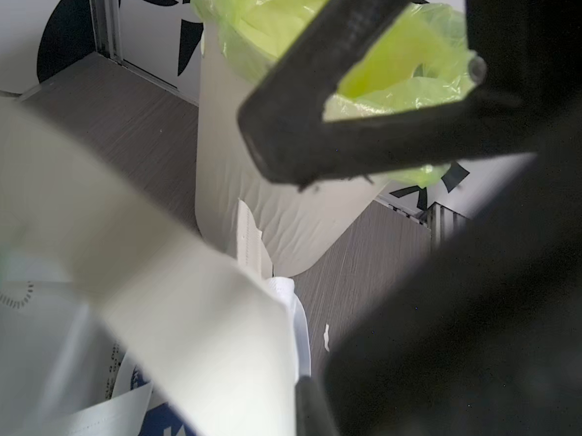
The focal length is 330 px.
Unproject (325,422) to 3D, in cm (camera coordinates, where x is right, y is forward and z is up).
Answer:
(0.8, 7.4, -4.2)

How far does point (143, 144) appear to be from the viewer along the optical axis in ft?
1.735

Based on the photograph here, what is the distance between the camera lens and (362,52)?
0.066 meters

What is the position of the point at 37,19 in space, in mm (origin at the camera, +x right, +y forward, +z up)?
(-391, 494, 286)

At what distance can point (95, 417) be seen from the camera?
0.168m

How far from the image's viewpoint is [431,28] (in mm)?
345

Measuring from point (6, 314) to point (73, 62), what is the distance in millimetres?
594

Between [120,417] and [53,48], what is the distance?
599 millimetres

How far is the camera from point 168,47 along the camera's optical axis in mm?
619

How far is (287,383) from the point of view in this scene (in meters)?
0.087

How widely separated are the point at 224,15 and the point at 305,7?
0.696 feet

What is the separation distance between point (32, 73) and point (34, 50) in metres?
0.035

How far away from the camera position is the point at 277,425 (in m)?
0.075

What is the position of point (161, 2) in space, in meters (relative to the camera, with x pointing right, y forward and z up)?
(-0.226, 0.565, 0.353)

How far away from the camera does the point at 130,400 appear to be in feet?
0.650

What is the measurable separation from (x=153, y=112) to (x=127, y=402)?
1.622 feet

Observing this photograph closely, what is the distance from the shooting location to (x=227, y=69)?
0.810 ft
